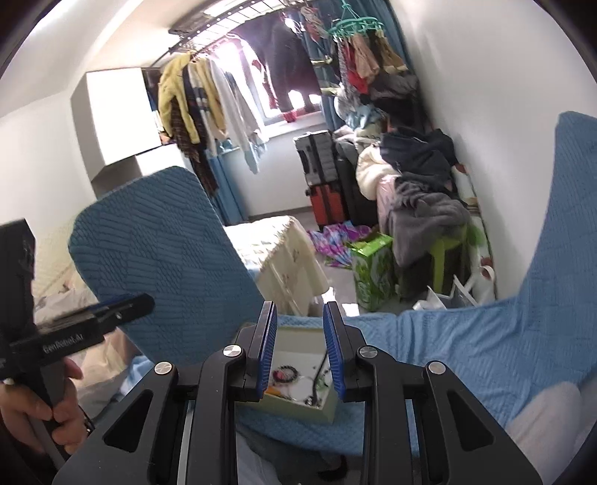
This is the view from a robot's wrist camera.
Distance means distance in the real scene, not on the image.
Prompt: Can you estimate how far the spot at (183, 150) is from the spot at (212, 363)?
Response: 169.3 cm.

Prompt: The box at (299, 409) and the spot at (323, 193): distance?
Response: 162.4 cm.

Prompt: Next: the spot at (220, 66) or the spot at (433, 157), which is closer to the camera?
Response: The spot at (433, 157).

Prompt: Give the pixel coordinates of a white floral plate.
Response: I don't see the white floral plate anywhere in the frame.

